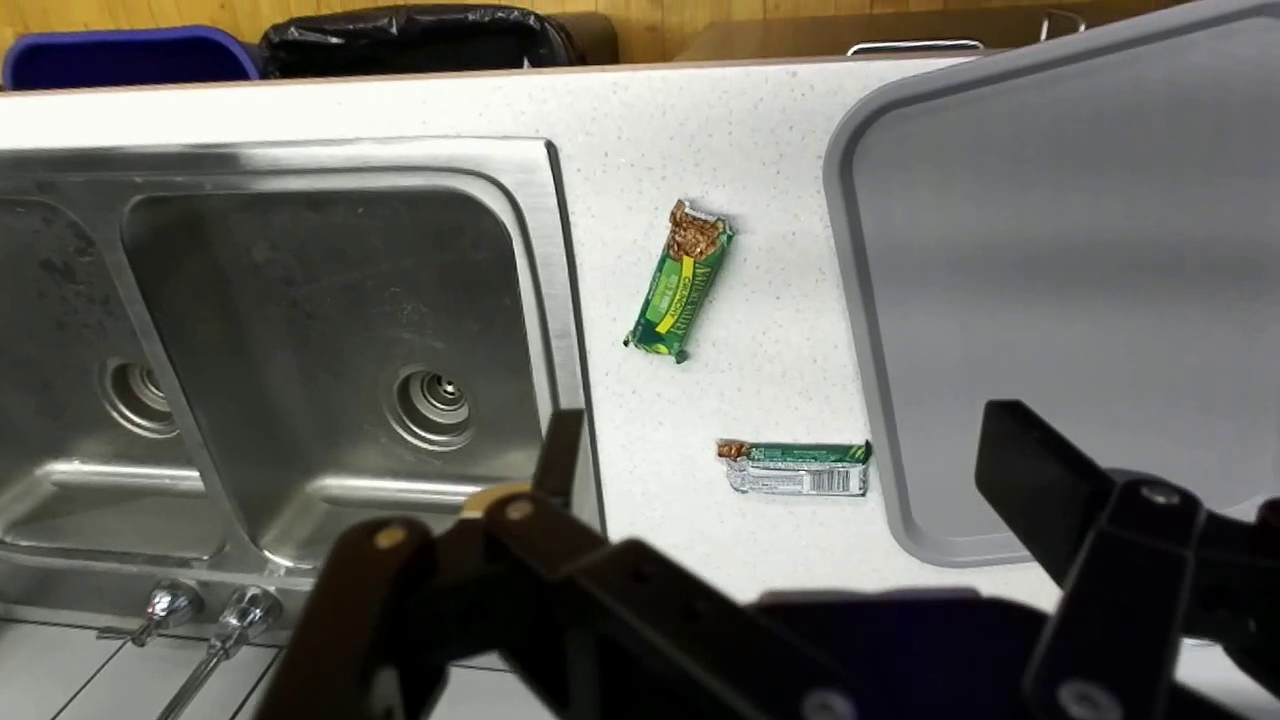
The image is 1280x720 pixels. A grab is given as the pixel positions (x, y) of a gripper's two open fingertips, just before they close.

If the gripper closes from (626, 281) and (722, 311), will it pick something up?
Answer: Yes

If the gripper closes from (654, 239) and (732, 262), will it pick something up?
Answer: Yes

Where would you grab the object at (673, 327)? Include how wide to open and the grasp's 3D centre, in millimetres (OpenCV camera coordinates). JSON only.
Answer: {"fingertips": [[641, 270], [719, 297]], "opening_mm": 63, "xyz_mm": [26, -52, 559]}

